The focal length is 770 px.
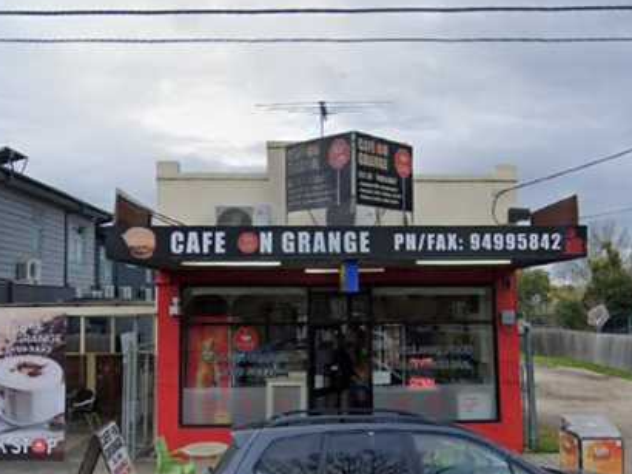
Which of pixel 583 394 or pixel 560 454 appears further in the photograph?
pixel 583 394

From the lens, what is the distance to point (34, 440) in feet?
40.6

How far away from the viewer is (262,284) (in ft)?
41.7

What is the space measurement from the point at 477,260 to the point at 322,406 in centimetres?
380

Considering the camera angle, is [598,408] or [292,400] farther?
[598,408]

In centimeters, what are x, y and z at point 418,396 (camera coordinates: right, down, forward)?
(172, 265, 1256)

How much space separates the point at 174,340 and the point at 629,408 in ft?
41.2

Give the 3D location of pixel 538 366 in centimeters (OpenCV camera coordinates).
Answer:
(1133, 658, 3808)

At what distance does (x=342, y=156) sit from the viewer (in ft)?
41.7

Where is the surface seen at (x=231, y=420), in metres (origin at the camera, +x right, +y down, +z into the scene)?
(-1.36, 3.01, 12.43)

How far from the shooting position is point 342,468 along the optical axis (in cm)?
583

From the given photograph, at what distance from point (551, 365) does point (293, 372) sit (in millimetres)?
29346

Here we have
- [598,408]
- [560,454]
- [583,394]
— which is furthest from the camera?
[583,394]

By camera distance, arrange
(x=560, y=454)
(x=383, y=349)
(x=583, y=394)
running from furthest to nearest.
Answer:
(x=583, y=394), (x=383, y=349), (x=560, y=454)

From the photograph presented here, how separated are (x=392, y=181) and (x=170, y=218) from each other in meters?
3.80

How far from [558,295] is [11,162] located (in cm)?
4802

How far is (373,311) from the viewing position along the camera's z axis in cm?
1284

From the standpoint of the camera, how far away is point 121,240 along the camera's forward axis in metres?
10.4

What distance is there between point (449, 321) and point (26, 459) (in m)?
7.25

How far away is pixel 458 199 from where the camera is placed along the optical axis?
13727mm

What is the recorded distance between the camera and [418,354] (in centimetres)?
1277

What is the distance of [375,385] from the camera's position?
1267 cm

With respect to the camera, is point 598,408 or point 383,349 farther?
point 598,408
